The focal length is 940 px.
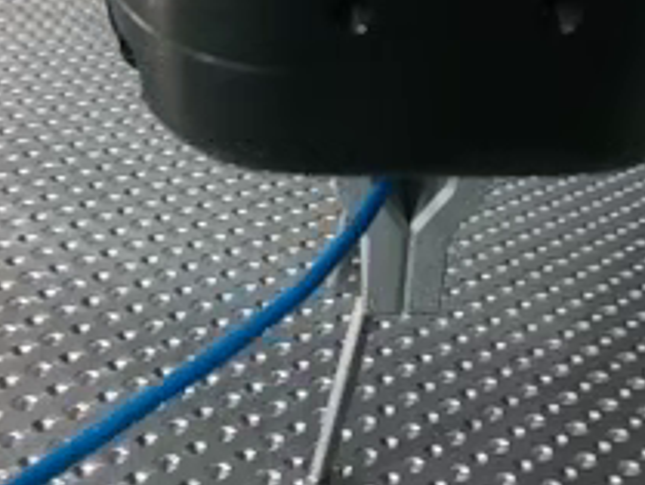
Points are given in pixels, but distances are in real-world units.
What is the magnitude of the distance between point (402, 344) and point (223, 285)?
0.09 m

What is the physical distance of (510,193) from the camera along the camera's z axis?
24.04 inches

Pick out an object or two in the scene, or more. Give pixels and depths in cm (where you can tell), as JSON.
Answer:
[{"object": "cable", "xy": [180, 384]}, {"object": "thin post", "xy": [334, 412], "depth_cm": 34.5}]

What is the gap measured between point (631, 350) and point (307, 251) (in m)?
0.18

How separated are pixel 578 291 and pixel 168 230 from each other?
0.761 feet

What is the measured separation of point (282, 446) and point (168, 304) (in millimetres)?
100

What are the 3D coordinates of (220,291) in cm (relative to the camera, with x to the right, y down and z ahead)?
(-5.0, 2.4, 46.4)

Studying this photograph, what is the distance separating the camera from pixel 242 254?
1.617 feet

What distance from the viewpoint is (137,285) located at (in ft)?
1.50

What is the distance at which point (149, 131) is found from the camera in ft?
1.91

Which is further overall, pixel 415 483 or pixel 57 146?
pixel 57 146

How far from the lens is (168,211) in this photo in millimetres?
512

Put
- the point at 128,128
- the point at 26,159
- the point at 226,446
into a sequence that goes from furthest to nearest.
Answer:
the point at 128,128 → the point at 26,159 → the point at 226,446

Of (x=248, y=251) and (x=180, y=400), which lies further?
(x=248, y=251)

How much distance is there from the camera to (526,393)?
17.73 inches

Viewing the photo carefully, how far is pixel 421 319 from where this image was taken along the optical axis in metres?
0.48

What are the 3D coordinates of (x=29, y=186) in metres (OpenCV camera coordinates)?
(-0.158, -0.030, 0.509)

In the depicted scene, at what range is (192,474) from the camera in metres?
0.37
